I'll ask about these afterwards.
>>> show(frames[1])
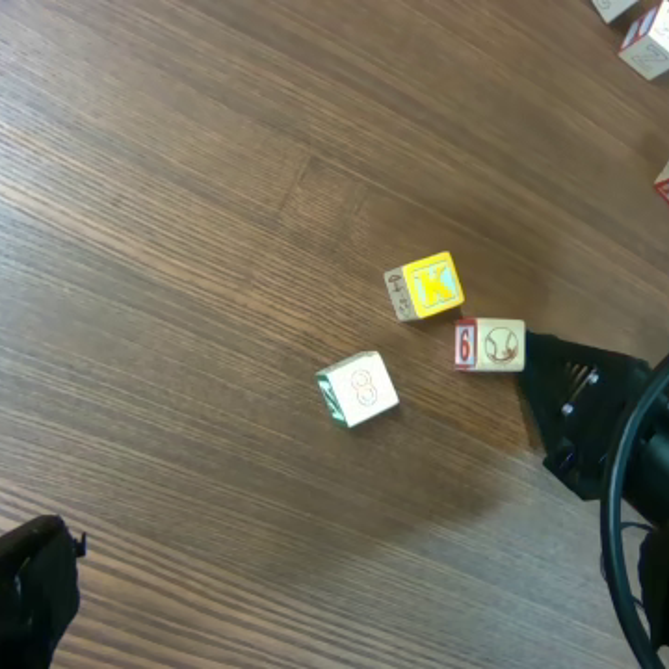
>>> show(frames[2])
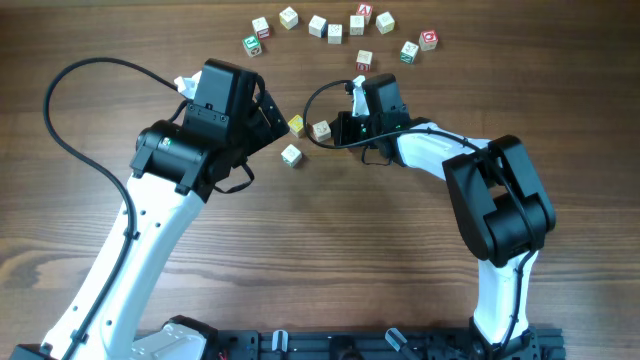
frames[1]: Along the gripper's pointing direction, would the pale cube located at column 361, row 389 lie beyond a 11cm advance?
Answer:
Yes.
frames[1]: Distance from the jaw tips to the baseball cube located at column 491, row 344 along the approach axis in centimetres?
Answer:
Estimated 22.7cm.
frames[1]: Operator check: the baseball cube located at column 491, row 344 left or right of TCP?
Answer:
Right, that's it.
